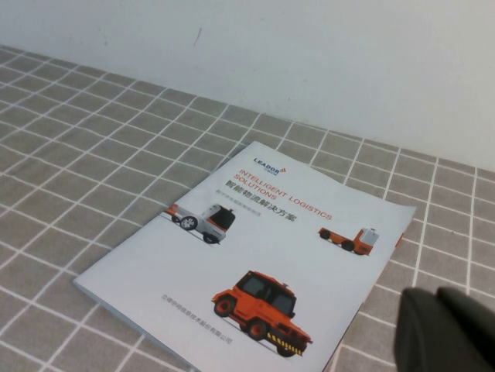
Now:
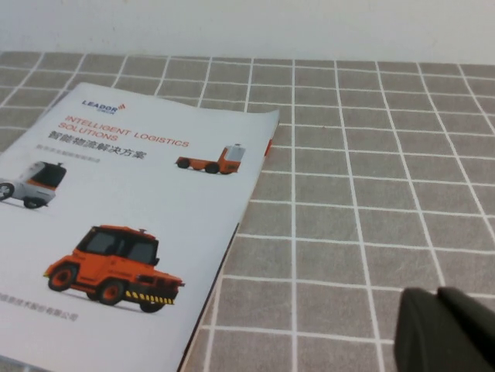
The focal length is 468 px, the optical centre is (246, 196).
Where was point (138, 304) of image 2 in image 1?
[275, 347]
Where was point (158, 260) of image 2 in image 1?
[294, 314]
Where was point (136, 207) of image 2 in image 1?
[283, 263]
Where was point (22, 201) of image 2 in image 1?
[202, 235]
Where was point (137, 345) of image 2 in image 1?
out of view
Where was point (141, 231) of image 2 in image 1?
[284, 285]
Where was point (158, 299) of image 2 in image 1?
[290, 347]
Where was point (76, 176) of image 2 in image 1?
[241, 223]
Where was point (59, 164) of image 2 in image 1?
[231, 210]
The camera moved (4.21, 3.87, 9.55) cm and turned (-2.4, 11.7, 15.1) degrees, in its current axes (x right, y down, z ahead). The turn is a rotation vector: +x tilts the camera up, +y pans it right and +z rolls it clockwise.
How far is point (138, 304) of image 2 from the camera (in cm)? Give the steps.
In image 1: (275, 347)
Lens distortion: small
Without the rotation = (275, 347) rotated by (2.4, -11.7, -15.1) degrees = (216, 326)
Shift in x = 216 - 138 = 78 px
Pixels from centre = 216 - 246 = -30 px
Depth = (focal length * move right - pixels from centre * move ahead) / shift = (468 * 4.21 - (-30) * 9.55) / 78 = (1970.28 - (-286.5)) / 78 = 2256.78 / 78 = 28.9 cm
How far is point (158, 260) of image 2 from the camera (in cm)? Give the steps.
In image 1: (294, 314)
Lens distortion: small
Without the rotation = (294, 314) rotated by (2.4, -11.7, -15.1) degrees = (225, 289)
Shift in x = 225 - 158 = 67 px
Pixels from centre = 225 - 246 = -21 px
Depth = (focal length * move right - pixels from centre * move ahead) / shift = (468 * 4.21 - (-21) * 9.55) / 67 = (1970.28 - (-200.55)) / 67 = 2170.83 / 67 = 32.4 cm
